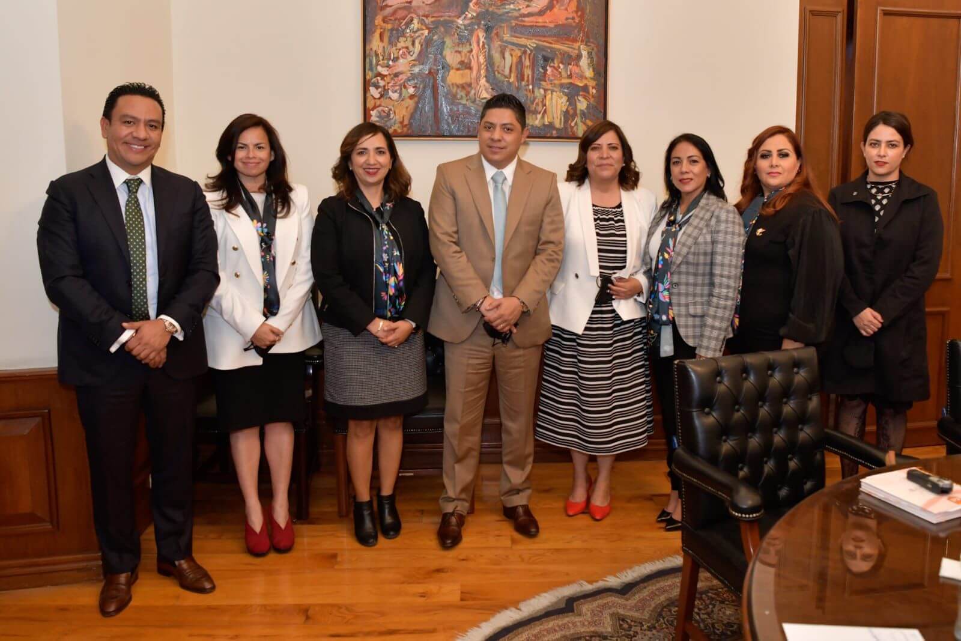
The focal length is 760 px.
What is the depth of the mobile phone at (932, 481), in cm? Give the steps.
Edge pixels: (906, 473), (952, 490)
Real size across the line of sight ≈ 10.2 cm
Apparent size = sqrt((952 - 906)^2 + (490 - 473)^2) = 49 px
Depth = focal length * real size / apparent size = 760 * 10.2 / 49 = 158.2 cm
